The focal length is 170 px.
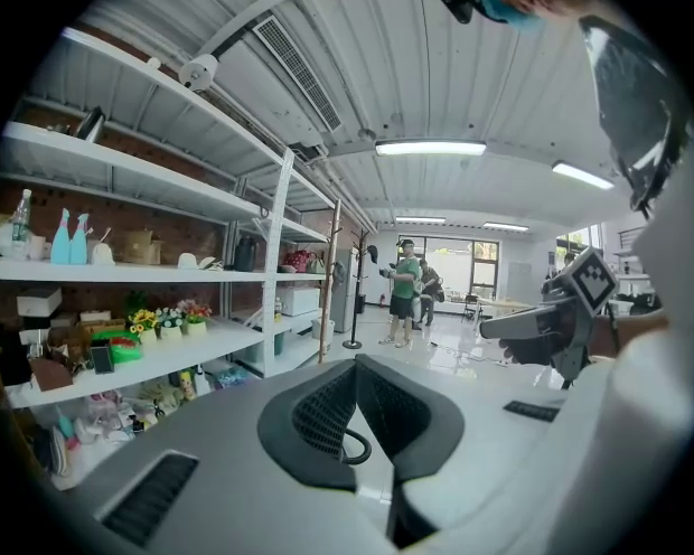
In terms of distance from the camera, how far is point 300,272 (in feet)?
5.48

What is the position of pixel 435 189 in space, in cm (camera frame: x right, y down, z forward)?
(174.9, -175.4, 290.6)

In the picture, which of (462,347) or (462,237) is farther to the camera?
(462,237)

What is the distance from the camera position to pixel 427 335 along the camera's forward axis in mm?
3036

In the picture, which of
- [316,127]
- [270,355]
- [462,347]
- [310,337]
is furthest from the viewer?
[462,347]

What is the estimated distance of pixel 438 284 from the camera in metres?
3.55

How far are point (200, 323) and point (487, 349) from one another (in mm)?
3737

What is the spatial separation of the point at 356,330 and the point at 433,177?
10.253 ft

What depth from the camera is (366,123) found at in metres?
1.44

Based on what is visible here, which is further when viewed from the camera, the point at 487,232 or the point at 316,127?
the point at 487,232

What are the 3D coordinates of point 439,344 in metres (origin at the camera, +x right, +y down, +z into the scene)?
(1.592, 1.156, 2.594)

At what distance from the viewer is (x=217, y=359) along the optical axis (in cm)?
125.0

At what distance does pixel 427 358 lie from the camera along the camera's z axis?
6.849ft

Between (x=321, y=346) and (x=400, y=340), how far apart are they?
1.75 meters

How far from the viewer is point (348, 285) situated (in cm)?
281.4

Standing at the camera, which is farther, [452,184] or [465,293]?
[465,293]

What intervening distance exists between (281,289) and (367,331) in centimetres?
202.4

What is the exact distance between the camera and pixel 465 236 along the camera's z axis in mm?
4831

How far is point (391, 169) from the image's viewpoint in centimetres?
252.6

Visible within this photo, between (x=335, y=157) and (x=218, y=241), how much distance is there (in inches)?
70.68

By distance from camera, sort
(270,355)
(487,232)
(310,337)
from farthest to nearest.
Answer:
1. (487,232)
2. (310,337)
3. (270,355)

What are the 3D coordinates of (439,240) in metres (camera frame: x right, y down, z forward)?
(3.089, -1.271, 5.188)

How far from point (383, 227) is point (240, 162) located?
4.89 m
